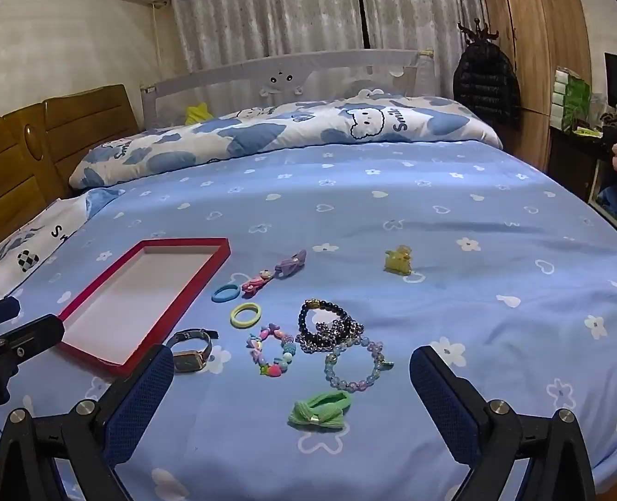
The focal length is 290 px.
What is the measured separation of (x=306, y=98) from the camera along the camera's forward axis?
5.067 feet

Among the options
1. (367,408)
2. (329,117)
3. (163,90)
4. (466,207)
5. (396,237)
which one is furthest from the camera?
(163,90)

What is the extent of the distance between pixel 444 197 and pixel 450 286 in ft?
1.048

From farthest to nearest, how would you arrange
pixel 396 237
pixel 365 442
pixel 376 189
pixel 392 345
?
1. pixel 376 189
2. pixel 396 237
3. pixel 392 345
4. pixel 365 442

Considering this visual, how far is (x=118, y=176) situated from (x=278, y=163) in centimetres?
75.1

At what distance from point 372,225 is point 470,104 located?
209.9 cm

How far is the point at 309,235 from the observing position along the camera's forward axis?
1.626 ft

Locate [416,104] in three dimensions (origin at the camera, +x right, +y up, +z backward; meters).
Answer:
(0.539, 0.720, -1.196)

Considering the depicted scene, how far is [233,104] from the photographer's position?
156.7 cm

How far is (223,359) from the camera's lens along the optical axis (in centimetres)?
27.7

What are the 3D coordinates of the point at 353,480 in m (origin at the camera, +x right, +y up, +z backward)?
(0.037, -0.168, -0.157)

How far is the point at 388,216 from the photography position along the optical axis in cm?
52.6

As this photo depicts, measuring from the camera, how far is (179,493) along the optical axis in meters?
0.146

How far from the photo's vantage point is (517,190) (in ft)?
1.964

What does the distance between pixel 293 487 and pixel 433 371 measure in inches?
6.28

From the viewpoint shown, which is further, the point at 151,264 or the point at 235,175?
the point at 235,175

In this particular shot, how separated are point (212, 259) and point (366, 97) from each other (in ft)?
4.562

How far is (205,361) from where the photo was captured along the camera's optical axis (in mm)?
273

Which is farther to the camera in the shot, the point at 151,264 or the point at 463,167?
the point at 463,167

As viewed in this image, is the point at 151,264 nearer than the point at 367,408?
No

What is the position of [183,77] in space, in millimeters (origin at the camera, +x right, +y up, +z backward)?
(-773, 1127, -1447)

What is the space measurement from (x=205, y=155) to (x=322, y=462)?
3.622 ft

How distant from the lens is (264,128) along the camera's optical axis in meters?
1.059
